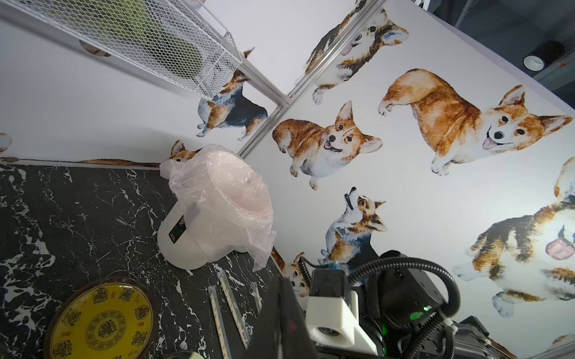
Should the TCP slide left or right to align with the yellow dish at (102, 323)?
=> Left
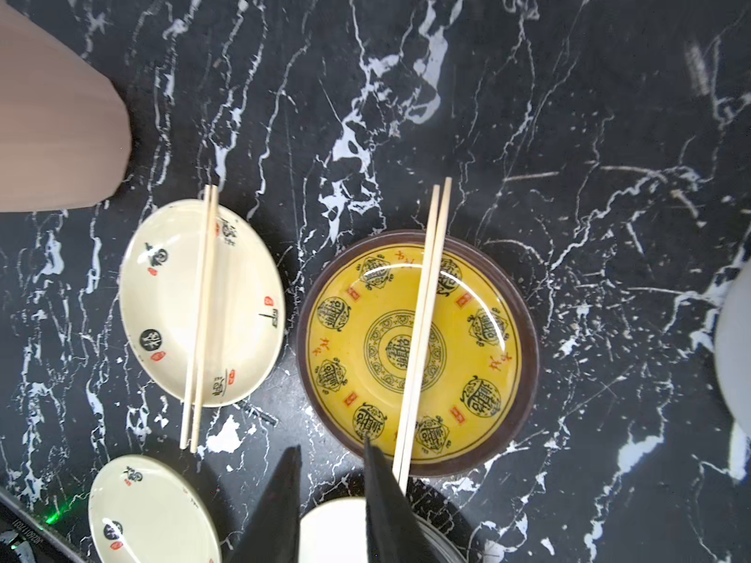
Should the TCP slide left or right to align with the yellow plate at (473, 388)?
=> Right
